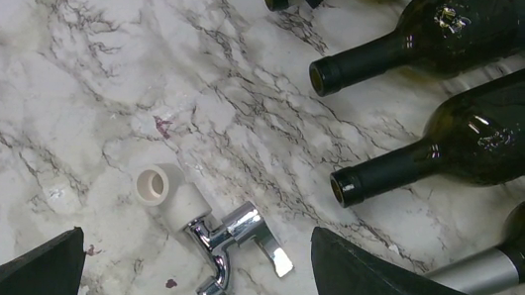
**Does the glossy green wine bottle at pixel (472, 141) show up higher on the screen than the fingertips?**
Yep.

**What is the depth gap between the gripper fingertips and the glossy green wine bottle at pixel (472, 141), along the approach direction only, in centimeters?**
It's 11.6 centimeters.

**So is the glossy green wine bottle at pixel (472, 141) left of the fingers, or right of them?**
Hmm, right.

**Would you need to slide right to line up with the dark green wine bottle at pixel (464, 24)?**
Yep

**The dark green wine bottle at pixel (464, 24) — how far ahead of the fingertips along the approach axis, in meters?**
Still 0.198 meters.

